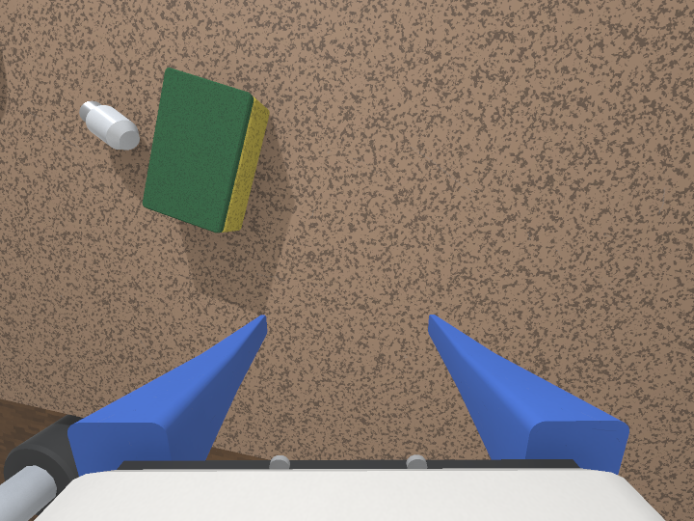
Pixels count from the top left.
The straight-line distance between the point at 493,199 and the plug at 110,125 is 11.6 in.
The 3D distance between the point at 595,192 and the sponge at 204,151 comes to 11.0 in.
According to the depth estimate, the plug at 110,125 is 8.5 in from the camera.
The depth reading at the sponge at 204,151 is 7.8 in.
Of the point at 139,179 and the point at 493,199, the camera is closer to the point at 493,199.
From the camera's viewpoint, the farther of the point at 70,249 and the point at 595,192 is the point at 70,249.
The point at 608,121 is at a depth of 7.6 in.
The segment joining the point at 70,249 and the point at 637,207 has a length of 18.6 in.
